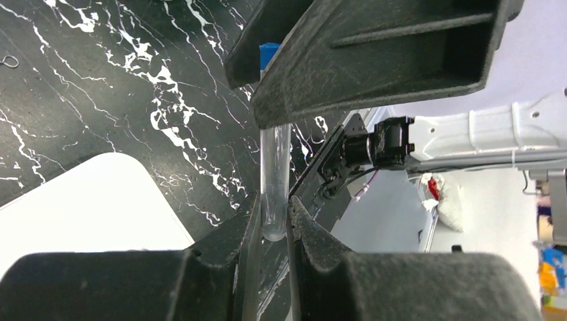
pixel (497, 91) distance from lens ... 24.8 in.
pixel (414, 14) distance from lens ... 3.7 in.
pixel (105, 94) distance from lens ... 11.1 in.
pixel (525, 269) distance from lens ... 86.3 in.
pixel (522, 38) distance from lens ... 21.6 in.
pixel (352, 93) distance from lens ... 4.1 in.
